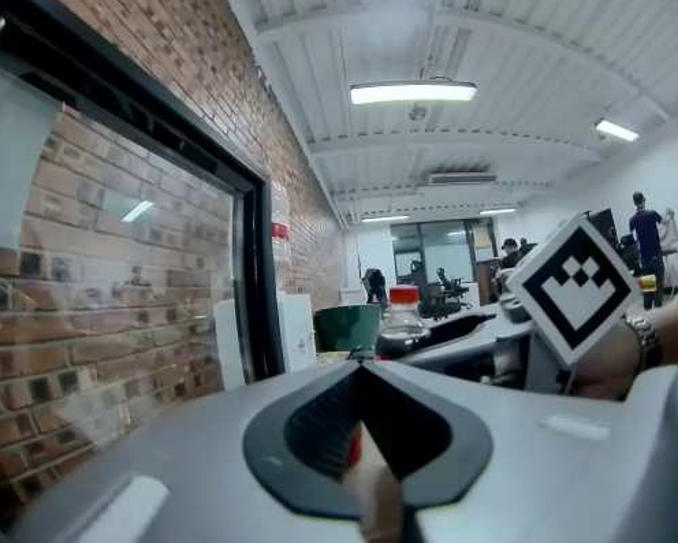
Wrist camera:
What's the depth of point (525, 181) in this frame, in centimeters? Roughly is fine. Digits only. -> 344
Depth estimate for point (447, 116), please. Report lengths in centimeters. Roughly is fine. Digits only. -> 210
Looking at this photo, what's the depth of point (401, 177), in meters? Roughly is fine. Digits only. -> 3.60
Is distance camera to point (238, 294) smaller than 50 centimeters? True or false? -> true
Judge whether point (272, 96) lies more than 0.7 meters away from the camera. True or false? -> true
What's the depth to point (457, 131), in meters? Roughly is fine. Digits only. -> 2.37
